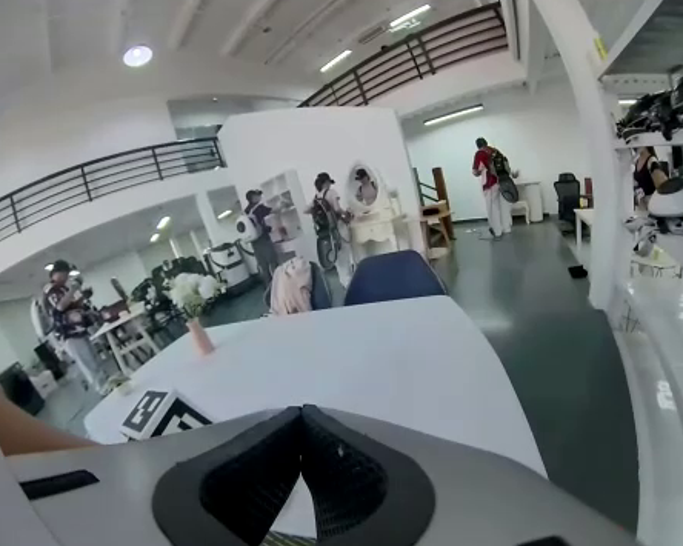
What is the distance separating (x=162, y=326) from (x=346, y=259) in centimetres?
272.6

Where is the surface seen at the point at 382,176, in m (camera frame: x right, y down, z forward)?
(0.561, -1.285, 3.045)

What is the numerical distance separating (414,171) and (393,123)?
66.7 cm

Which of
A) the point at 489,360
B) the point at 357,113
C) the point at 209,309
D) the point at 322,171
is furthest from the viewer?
the point at 209,309

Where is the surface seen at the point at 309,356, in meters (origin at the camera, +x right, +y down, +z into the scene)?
(-0.082, 0.226, 0.602)

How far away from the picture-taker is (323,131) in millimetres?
3251

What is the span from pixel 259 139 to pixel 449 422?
4.839 m

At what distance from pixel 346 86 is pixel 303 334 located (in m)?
5.524

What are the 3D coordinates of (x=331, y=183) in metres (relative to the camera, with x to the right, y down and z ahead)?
(-0.114, -1.228, 3.135)

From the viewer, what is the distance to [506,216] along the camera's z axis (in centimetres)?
356.8

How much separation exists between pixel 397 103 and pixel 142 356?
19.351ft

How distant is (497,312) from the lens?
1985mm

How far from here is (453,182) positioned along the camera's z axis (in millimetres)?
4752

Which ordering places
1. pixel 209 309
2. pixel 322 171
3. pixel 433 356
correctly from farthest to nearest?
pixel 209 309 → pixel 322 171 → pixel 433 356

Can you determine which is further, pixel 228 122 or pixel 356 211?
pixel 228 122

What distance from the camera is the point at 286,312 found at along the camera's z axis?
1.343 metres

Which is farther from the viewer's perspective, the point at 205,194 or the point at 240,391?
the point at 205,194

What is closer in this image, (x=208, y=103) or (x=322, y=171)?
(x=322, y=171)

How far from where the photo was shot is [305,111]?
327.5 cm

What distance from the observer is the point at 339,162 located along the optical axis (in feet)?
10.817

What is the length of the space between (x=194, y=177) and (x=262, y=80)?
3.645 meters

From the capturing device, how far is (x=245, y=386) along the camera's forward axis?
1.689ft

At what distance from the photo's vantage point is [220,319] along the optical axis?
345.2 centimetres
